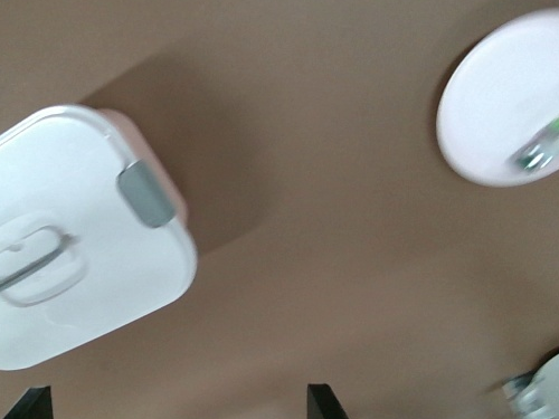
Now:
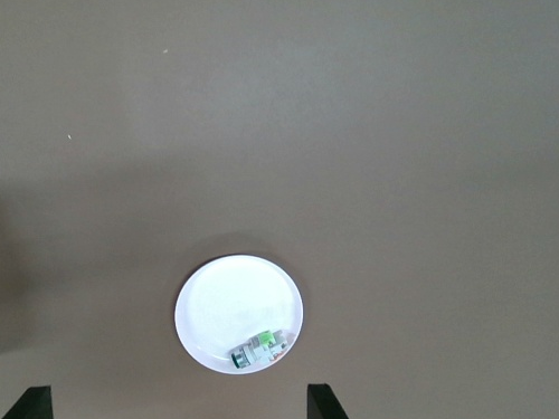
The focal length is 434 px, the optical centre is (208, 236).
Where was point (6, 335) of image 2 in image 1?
[244, 213]
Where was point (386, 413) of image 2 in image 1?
out of view
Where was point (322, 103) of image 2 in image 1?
out of view
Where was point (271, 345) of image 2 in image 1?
out of view
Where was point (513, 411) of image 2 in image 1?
out of view
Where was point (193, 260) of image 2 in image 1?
[446, 55]
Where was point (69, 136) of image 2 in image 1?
out of view
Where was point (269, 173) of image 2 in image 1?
out of view
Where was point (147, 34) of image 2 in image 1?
out of view
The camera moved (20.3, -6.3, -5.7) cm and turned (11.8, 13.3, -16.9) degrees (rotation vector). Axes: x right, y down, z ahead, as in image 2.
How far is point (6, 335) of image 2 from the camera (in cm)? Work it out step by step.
Same point in image 1: (244, 213)
Lens distortion: small
Corrected for the turn = (244, 213) rotated by (-11.8, -13.3, 16.9) degrees = (135, 299)
Parallax in x = 135 - 6 = 129 px
Pixels from centre = 135 - 208 = -73 px
Depth = (focal length * move right - pixels from centre * move ahead) / parallax = (434 * 20.3 - (-73) * (-5.7)) / 129 = (8810.2 - 416.1) / 129 = 8394.1 / 129 = 65.1 cm
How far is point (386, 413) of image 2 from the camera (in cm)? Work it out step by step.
Same point in image 1: out of view, so can't triangulate
Depth by eye ≈ 69.1 cm
